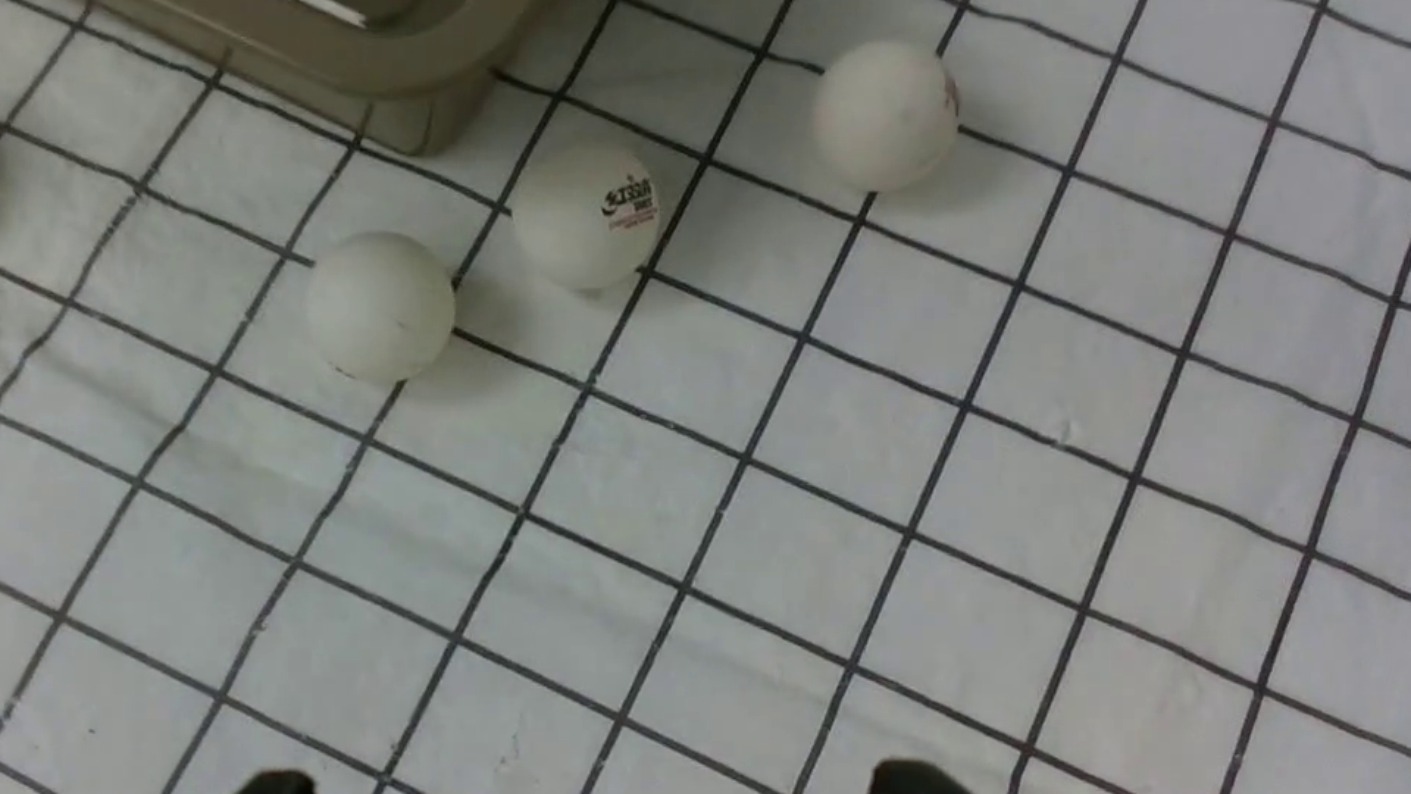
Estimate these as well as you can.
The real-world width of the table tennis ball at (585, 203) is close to 0.04 m.
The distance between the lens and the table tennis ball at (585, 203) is 0.35 m.
